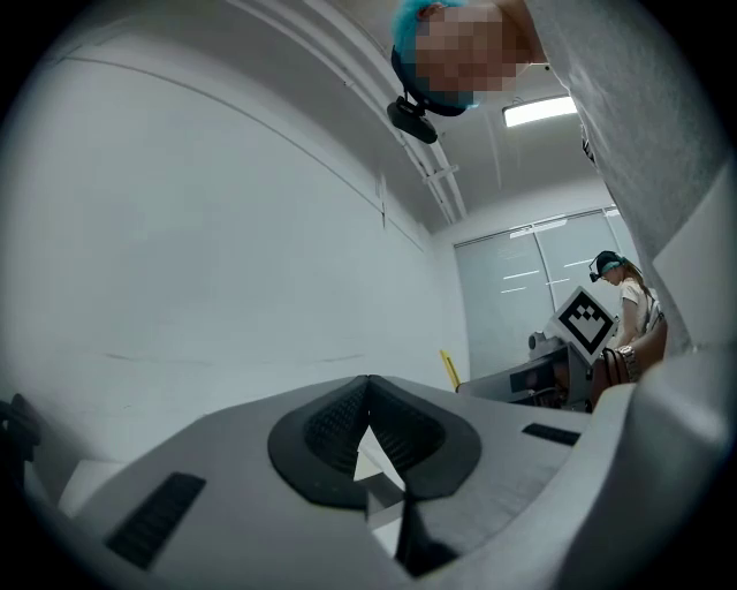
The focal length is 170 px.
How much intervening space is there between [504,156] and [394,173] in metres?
1.734

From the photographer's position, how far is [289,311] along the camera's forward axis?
2.069 feet

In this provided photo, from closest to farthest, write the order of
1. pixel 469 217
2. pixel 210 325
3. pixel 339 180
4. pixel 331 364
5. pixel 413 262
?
pixel 210 325, pixel 331 364, pixel 339 180, pixel 413 262, pixel 469 217

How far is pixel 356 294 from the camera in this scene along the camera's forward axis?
0.941 meters

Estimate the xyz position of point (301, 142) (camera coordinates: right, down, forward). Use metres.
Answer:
(-0.381, -0.875, 0.781)

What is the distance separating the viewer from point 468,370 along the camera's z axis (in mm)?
1730

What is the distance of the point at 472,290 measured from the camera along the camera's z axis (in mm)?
1942

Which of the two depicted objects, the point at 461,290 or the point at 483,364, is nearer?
the point at 483,364

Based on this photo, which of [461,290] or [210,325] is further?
[461,290]

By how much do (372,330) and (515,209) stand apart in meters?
2.392

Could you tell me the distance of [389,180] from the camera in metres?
1.653

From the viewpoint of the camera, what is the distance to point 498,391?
0.141 m

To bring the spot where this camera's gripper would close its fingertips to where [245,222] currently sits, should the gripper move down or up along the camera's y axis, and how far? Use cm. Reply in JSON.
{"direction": "up", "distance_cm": 31.1}

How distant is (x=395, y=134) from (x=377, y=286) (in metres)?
1.271

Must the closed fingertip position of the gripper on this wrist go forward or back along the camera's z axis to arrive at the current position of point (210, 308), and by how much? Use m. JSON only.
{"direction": "forward", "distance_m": 0.307}

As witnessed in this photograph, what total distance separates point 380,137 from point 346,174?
131.7cm

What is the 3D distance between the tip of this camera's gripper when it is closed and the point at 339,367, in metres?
0.722

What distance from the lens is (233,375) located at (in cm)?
43.1

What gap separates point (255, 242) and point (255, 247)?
0.018 m

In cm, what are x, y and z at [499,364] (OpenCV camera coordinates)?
(146.8, 79.5, 157.9)

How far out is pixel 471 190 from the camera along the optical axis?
2.116 m

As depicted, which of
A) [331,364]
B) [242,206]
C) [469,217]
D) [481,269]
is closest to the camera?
[242,206]

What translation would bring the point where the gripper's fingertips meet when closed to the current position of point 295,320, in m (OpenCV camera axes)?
(-0.287, 0.054, 0.533)

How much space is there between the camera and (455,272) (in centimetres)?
209.4

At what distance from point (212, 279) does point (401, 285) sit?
1.190 m

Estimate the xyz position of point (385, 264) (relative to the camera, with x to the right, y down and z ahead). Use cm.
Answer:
(12.9, -20.7, 122.7)

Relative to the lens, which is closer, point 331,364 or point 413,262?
point 331,364
